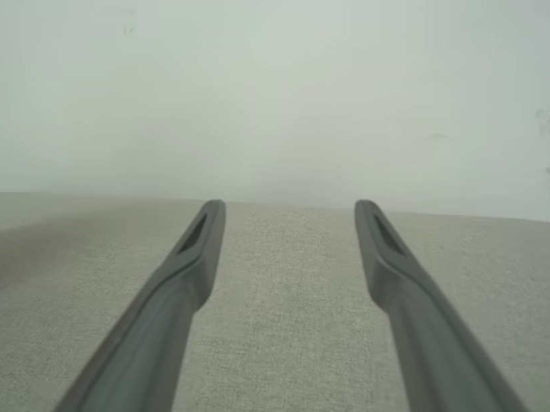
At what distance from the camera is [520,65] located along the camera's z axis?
472 millimetres

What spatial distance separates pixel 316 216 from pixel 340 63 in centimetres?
26.4

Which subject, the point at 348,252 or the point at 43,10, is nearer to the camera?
the point at 348,252

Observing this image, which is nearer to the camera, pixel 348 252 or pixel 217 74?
pixel 348 252

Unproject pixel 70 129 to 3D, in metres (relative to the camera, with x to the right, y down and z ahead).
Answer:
(-0.426, -0.161, 0.683)

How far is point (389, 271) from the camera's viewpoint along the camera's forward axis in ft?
0.257

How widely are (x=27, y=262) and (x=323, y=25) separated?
0.517 meters

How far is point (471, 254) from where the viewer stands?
359 mm

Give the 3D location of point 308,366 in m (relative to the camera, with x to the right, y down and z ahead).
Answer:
(0.025, 0.119, 0.247)

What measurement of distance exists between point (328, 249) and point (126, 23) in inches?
20.73

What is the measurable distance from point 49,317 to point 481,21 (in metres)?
0.655

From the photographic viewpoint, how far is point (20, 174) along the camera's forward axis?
0.769m

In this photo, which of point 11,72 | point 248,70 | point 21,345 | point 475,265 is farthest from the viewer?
point 11,72

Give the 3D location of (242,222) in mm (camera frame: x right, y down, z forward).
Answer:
(-43, 21, 439)

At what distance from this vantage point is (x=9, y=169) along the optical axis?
768mm

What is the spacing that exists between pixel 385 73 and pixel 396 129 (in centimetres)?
9.7

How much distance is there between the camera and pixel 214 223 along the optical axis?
97 millimetres

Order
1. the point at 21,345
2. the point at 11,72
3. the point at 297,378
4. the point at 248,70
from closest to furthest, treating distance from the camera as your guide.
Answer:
the point at 297,378 → the point at 21,345 → the point at 248,70 → the point at 11,72

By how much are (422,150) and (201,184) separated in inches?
16.92

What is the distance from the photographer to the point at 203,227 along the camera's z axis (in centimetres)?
9.6

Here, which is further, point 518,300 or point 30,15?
point 30,15

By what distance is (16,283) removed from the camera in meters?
0.342

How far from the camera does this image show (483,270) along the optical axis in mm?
334
